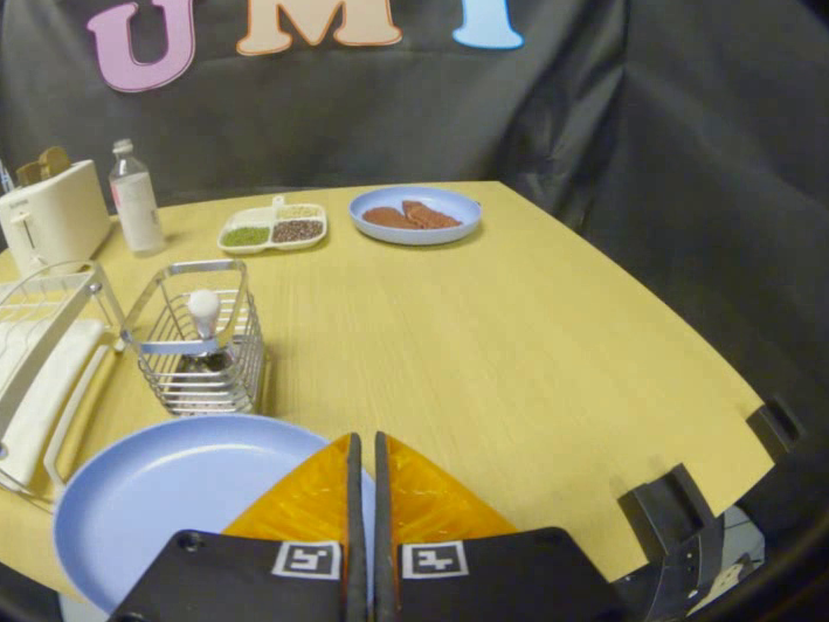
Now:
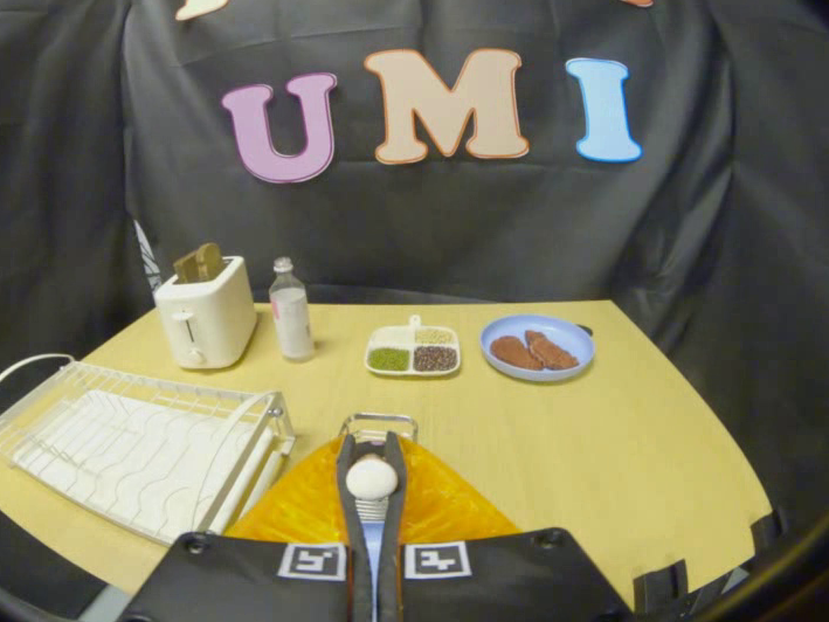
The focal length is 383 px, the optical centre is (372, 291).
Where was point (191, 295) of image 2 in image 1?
[27, 194]
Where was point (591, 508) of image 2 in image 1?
[515, 388]
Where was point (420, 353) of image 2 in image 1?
[281, 227]
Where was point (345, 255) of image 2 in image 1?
[208, 154]
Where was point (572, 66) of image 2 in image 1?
out of view
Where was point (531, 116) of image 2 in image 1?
[405, 9]
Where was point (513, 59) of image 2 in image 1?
out of view
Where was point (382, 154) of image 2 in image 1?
[244, 47]
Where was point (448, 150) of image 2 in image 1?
[314, 39]
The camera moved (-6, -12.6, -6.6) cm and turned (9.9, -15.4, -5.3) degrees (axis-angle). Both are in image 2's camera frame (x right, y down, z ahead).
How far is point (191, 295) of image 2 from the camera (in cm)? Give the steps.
Match in image 1: (27, 194)
Lens distortion: too large to triangulate
Estimated depth ≈ 56.3 cm
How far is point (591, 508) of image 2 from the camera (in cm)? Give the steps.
Match in image 1: (515, 388)
Lens distortion: too large to triangulate
Estimated depth ≈ 30.3 cm
